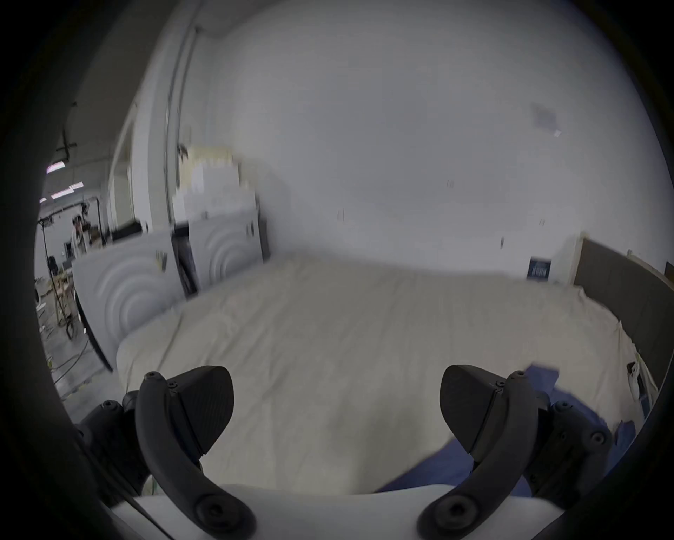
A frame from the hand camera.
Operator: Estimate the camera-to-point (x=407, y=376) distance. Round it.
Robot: 0.40 m
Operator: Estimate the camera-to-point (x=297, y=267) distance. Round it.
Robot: 1.10 m
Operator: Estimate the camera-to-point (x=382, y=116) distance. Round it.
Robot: 0.89 m
